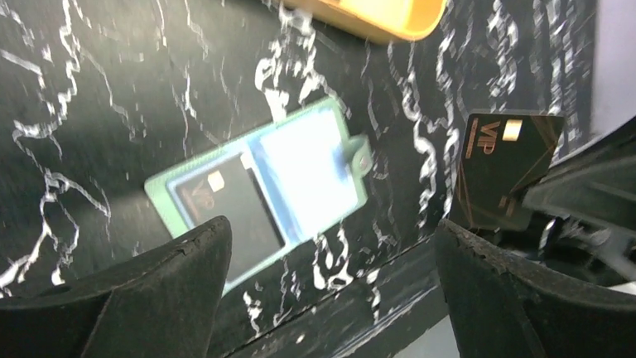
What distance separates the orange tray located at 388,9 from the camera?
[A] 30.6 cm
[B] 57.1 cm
A
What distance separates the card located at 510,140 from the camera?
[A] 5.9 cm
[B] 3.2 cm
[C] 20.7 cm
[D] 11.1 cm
C
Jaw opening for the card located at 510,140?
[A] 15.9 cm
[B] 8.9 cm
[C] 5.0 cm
C
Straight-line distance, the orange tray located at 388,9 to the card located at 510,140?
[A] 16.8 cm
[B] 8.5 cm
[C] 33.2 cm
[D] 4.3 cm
A
